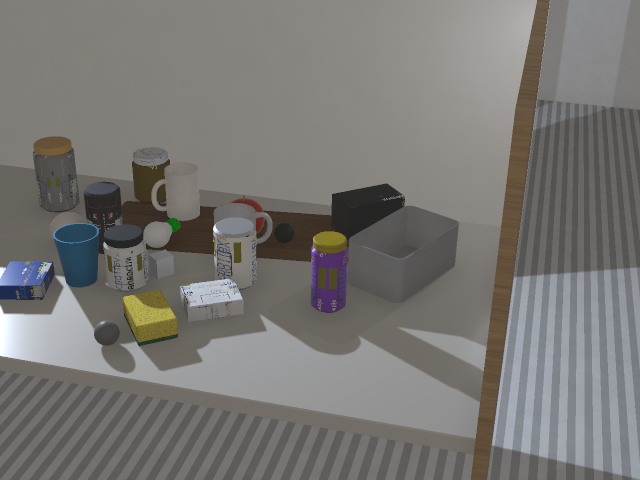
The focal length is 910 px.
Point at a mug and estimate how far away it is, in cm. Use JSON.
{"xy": [179, 191], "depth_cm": 180.7}
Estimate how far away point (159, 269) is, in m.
1.624
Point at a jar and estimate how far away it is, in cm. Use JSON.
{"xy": [149, 173], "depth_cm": 186.9}
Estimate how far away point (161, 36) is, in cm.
213.6
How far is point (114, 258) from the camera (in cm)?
155.3
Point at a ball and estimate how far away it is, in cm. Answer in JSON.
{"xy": [106, 333], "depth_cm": 141.6}
